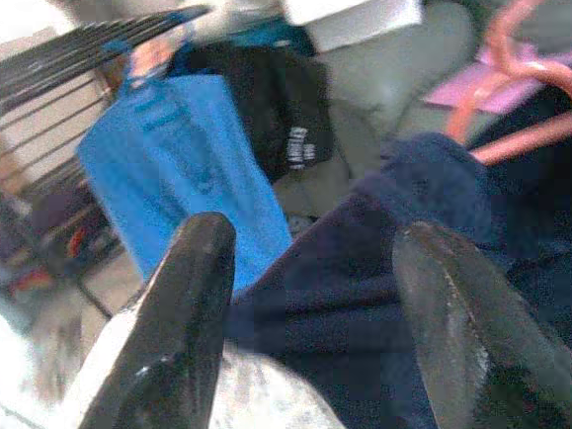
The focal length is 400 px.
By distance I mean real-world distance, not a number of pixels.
From the point at [92, 149] to the point at [201, 246] it is 88 cm.
The point at [402, 162] has a depth from the camera of 19 cm.
A string stretched from the point at [94, 63] to the point at [308, 136] would measure 47 cm.
From the lens, the point at [94, 63] is about 77 cm away.
The camera sees the point at [92, 149] at a depth of 86 cm.
Measured from the camera, the point at [308, 136] is 94 cm away.
